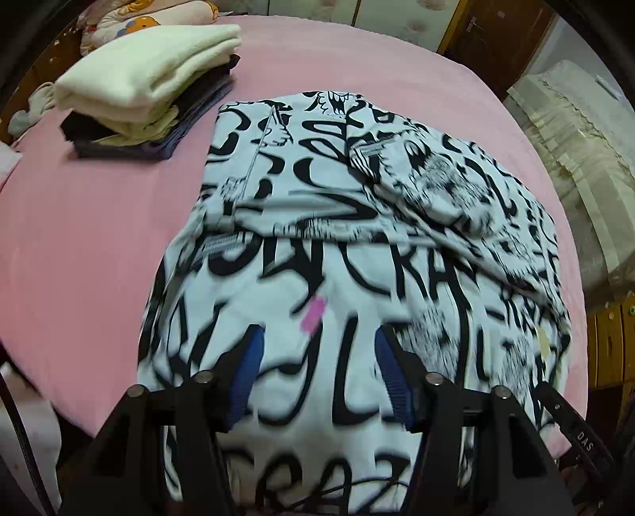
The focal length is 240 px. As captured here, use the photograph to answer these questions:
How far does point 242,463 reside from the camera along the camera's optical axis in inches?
6.53

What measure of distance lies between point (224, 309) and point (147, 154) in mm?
285

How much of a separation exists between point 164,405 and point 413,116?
1.903ft

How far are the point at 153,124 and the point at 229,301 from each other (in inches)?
11.81

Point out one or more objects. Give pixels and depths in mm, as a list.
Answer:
- garment [356,222]: 275 mm

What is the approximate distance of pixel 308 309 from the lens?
9.11 inches

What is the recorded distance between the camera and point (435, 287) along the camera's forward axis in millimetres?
258

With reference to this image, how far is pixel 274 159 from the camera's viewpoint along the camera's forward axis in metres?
0.287

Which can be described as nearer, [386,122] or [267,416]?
[267,416]

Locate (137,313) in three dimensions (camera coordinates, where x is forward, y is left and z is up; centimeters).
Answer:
(20.4, 19.1, -4.8)

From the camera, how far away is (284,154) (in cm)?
29.3

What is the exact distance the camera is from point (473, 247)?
11.09 inches

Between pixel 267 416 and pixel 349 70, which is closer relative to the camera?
pixel 267 416

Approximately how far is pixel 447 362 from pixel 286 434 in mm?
178

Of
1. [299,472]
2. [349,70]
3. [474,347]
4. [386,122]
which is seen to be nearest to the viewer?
[299,472]

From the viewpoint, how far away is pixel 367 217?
0.922ft

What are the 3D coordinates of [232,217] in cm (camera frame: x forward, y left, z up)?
(24.7, 9.1, 5.4)

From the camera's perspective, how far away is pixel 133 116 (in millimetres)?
230
